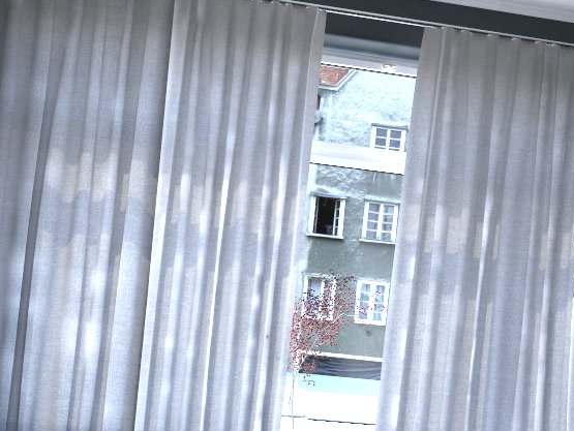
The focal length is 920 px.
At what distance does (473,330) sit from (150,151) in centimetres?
163

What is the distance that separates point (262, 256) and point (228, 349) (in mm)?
434

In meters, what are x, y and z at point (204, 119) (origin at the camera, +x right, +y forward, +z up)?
(-0.35, 3.97, 0.41)

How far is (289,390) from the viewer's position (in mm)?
4173

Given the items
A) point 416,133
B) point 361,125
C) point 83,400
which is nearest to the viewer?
point 83,400

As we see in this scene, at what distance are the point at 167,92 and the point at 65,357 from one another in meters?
1.22

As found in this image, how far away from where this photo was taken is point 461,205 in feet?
13.6

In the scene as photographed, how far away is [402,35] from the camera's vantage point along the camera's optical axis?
4354mm

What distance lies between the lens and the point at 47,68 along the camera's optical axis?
3.95 meters

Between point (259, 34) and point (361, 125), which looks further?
point (361, 125)

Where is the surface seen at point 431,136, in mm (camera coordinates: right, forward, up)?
(644, 4131, 347)

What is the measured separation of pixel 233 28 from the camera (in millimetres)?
4009

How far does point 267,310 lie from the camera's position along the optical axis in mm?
4024

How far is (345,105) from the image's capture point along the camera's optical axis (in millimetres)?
4515

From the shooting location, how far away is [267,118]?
401cm

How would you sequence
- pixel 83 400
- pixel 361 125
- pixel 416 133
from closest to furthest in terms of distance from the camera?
pixel 83 400
pixel 416 133
pixel 361 125

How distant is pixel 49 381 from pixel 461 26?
2488 millimetres

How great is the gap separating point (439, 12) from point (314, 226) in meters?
1.15

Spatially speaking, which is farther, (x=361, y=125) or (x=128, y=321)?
(x=361, y=125)

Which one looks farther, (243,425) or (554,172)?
(554,172)

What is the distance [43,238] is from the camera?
12.8 ft

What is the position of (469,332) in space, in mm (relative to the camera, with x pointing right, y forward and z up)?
(819, 4101, -526)

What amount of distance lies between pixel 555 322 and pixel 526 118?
0.94 meters
